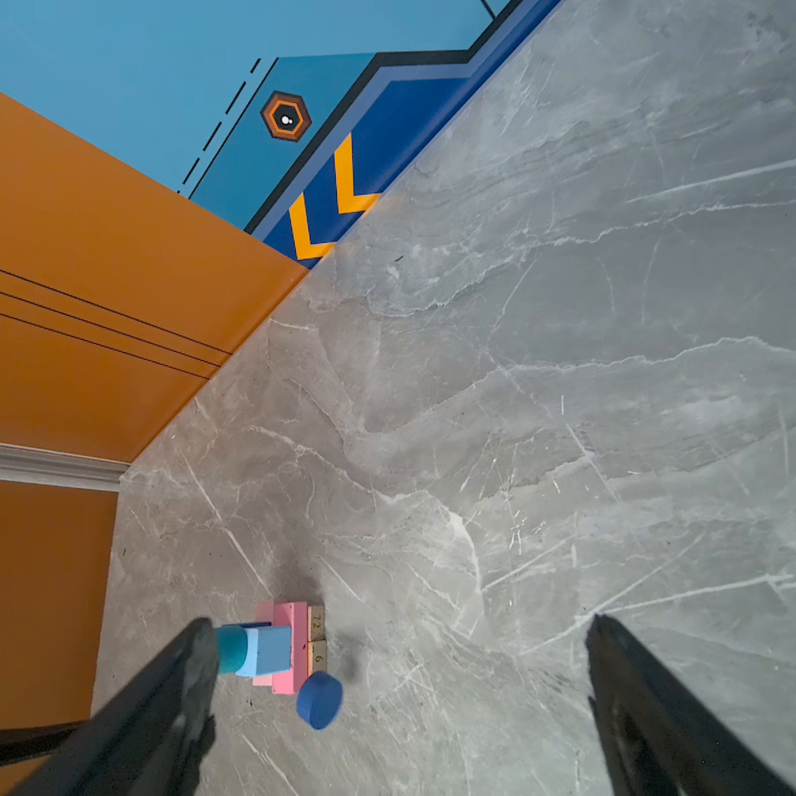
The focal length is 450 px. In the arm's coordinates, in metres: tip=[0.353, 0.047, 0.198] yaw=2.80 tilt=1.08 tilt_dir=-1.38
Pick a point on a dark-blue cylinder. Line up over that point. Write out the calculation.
Dark-blue cylinder: pixel (319, 699)
Spot straight below the gripper: (659, 608)
Offset right in the image ≈ -0.224 m
Offset up in the image ≈ -0.059 m
Image right, in the arm's axes = (cos(yaw), sin(yaw)) = (cos(2.80), sin(2.80)) = (-0.942, 0.335)
Image up, in the arm's axes = (-sin(yaw), cos(yaw)) = (-0.335, -0.942)
Move = offset right × image right + offset up × image up = -0.224 × (-0.942, 0.335) + (-0.059) × (-0.335, -0.942) = (0.231, -0.019) m
Goal = tip + move = (0.353, 0.047) + (0.231, -0.019) = (0.584, 0.028) m
Length of the move = √(0.231² + (-0.019)²) = 0.232 m
Lined up before the move (within 0.02 m)? 0.232 ≥ 0.02, so no
